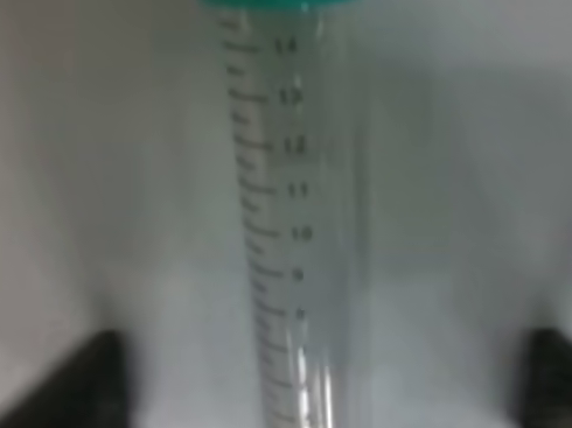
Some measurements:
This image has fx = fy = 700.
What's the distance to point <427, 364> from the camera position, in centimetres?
Approximately 11.5 centimetres.

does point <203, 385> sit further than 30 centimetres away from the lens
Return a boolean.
false

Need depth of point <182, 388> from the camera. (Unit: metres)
It's roughly 0.120 metres from the lens.

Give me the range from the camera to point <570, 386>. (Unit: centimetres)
I'd estimate 9.8 centimetres.

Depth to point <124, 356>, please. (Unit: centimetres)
That's 11.0 centimetres.

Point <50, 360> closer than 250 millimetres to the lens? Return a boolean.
true

